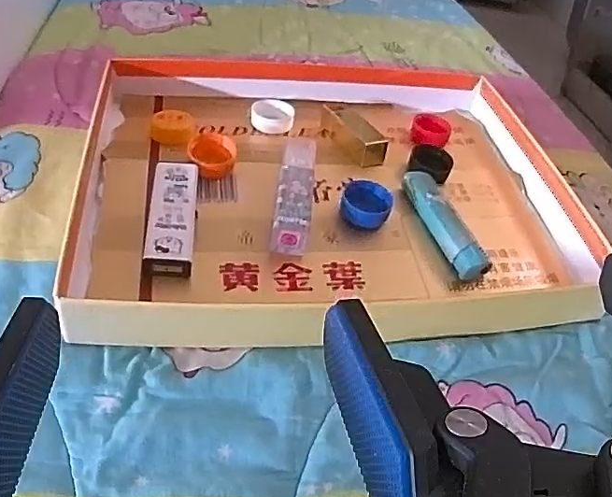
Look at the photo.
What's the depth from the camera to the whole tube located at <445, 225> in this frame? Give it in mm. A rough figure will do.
333mm
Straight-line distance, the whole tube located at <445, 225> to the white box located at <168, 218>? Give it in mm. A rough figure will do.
158mm
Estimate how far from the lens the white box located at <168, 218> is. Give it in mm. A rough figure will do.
301mm
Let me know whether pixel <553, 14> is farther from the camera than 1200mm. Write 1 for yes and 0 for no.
1
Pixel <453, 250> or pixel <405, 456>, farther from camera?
pixel <453, 250>
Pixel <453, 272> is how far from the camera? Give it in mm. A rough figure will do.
325mm
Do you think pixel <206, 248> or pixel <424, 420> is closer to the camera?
pixel <424, 420>
